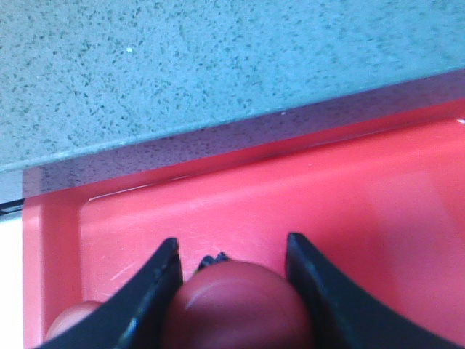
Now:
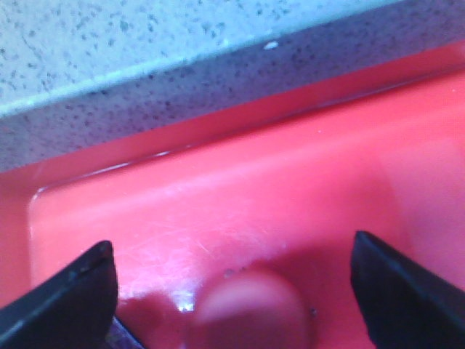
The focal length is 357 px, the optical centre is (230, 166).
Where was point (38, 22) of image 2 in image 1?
[127, 89]
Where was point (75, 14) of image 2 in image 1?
[153, 85]
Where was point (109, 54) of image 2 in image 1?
[176, 114]
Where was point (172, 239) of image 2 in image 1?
[194, 242]
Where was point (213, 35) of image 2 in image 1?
[244, 107]
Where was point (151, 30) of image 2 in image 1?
[204, 100]
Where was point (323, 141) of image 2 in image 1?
[311, 173]
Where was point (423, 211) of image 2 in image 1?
[382, 229]
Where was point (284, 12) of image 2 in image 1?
[289, 95]
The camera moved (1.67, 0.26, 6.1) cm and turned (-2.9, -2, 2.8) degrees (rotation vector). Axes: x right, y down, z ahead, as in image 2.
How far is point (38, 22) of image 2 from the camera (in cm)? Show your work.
In image 1: (127, 89)
Lens distortion: small
Without the rotation = (127, 89) rotated by (2.9, 2, -2.8) degrees = (135, 76)
Disparity in x = 135 - 38 = 97 px
Pixels from centre = 135 - 230 = -95 px
Depth = (focal length * move right - pixels from centre * move ahead) / disparity = (357 * 1.67 - (-95) * 6.1) / 97 = (596.19 - (-579.5)) / 97 = 1175.69 / 97 = 12.1 cm
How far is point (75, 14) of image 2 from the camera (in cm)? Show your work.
In image 1: (153, 85)
Lens distortion: small
Without the rotation = (153, 85) rotated by (2.9, 2, -2.8) degrees = (161, 70)
Disparity in x = 161 - 75 = 86 px
Pixels from centre = 161 - 230 = -69 px
Depth = (focal length * move right - pixels from centre * move ahead) / disparity = (357 * 1.67 - (-69) * 6.1) / 86 = (596.19 - (-420.9)) / 86 = 1017.09 / 86 = 11.8 cm
